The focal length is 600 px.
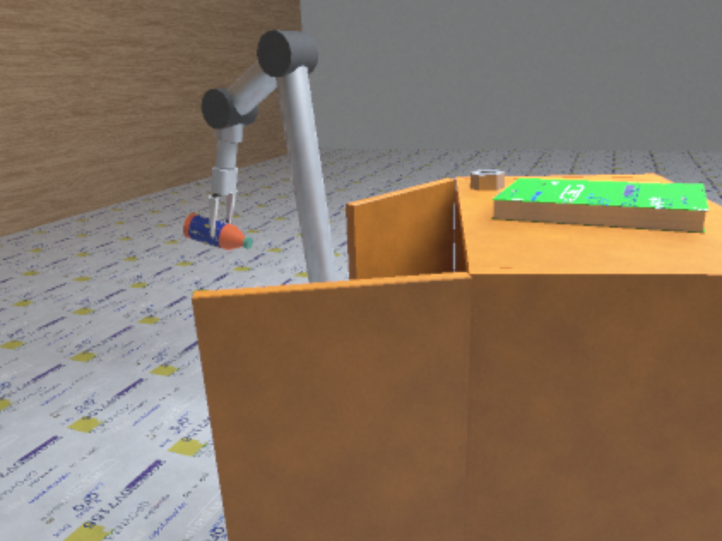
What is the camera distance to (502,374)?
1.612ft

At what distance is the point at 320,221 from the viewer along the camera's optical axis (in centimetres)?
133.4

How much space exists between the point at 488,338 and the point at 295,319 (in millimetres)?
156

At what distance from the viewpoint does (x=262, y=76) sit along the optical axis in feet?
4.23

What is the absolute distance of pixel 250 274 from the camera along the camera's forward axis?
7.523 feet

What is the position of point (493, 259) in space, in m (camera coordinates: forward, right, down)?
(0.504, 0.110, -0.009)

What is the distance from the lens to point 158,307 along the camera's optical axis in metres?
2.00

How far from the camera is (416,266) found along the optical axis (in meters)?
0.85

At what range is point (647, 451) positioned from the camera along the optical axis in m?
0.50

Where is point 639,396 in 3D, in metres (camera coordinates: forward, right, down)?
(0.483, 0.225, 0.102)

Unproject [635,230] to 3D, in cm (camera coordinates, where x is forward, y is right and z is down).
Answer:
(57.4, 25.9, -3.7)

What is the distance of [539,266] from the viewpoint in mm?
482

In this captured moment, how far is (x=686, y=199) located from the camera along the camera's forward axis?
23.38 inches
